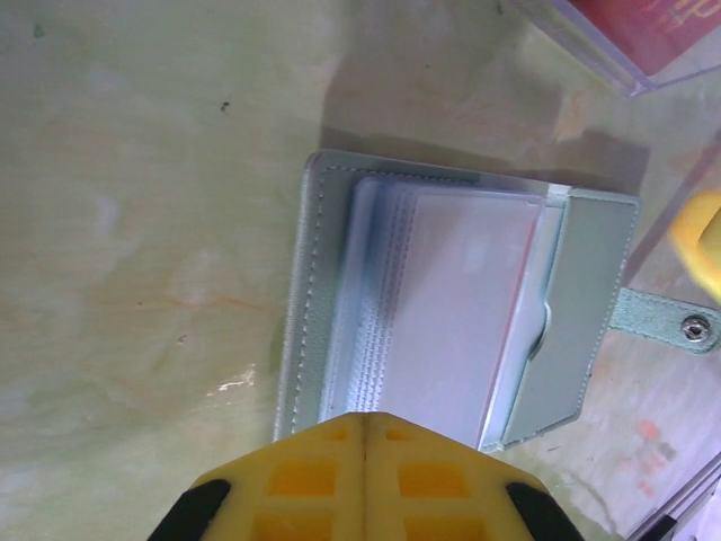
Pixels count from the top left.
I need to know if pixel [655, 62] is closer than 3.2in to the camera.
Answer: No.
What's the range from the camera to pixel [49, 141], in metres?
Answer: Around 0.068m.
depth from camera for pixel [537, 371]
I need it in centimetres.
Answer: Around 17.1cm.
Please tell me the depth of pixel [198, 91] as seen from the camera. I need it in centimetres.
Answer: Around 7.8cm.
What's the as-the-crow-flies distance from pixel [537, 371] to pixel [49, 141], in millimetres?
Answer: Around 166mm.
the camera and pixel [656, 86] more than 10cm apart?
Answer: Yes.
